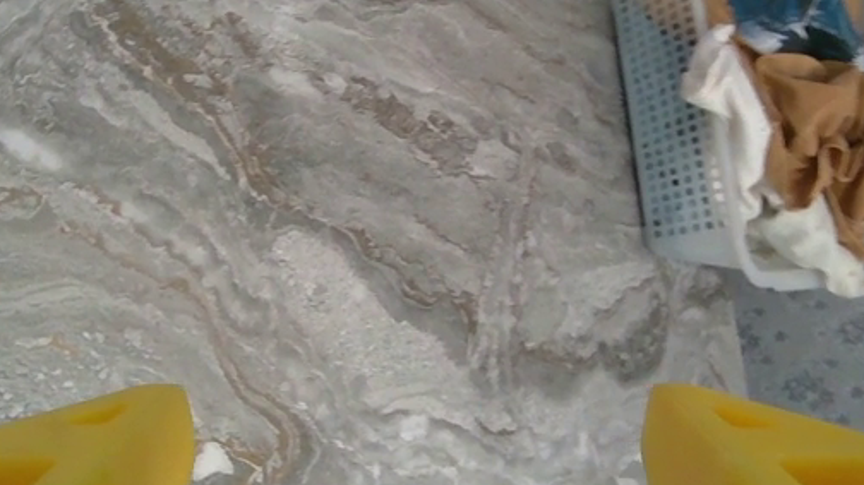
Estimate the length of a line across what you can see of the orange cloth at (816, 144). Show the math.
Real size ~ 12.6 cm
Edges: (798, 208), (841, 62)
Size in the image = sqrt((841 - 798)**2 + (208 - 62)**2) = 152 px
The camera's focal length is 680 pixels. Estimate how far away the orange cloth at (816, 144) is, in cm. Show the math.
Depth = focal length * real size / size in the image = 680 * 12.6 / 152 = 56.4 cm
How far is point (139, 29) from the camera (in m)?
0.363
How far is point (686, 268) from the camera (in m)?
0.666
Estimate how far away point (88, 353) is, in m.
0.313
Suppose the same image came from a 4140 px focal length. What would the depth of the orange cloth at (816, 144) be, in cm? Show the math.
Depth = focal length * real size / size in the image = 4140 * 12.6 / 152 = 343.2 cm
